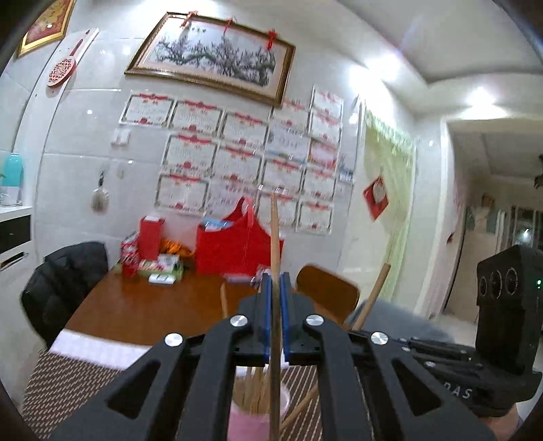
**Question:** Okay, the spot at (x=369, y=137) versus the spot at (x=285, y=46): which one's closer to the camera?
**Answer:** the spot at (x=285, y=46)

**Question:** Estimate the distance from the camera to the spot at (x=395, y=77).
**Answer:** 52.9 inches

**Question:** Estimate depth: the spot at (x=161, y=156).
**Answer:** 35.2 inches

